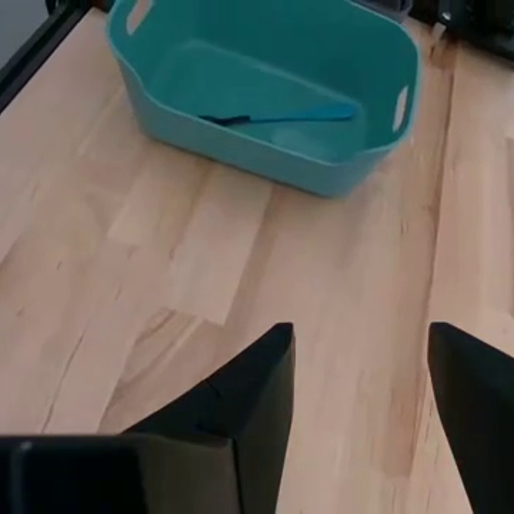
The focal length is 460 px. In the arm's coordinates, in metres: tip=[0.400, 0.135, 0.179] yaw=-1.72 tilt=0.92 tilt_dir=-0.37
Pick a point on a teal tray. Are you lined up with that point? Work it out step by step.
Teal tray: at (222, 57)
Spot straight below the gripper: (252, 449)
Error right in the picture ≈ -0.054 m
Error up in the picture ≈ 0.316 m
Picture right, in the arm's axes = (cos(yaw), sin(yaw)) = (cos(-1.72), sin(-1.72)) = (-0.149, -0.989)
Picture up, in the arm's axes = (-sin(yaw), cos(yaw)) = (0.989, -0.149)
Move = error right × picture right + error up × picture up = -0.054 × (-0.149, -0.989) + 0.316 × (0.989, -0.149) = (0.321, 0.006) m
Goal = tip + move = (0.400, 0.135) + (0.321, 0.006) = (0.721, 0.141) m
Length of the move = √(0.321² + 0.006²) = 0.321 m
Lined up (within 0.02 m)? 0.321 ≥ 0.02, so no
